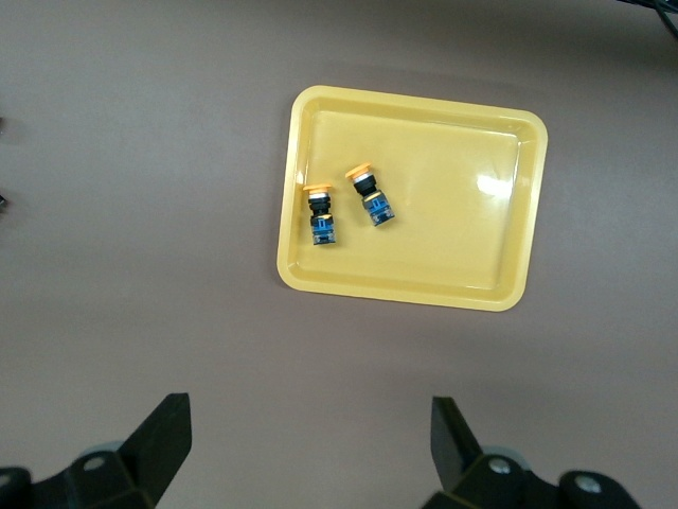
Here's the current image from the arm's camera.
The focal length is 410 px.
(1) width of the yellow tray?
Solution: 33 cm.
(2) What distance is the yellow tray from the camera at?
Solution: 55 cm.
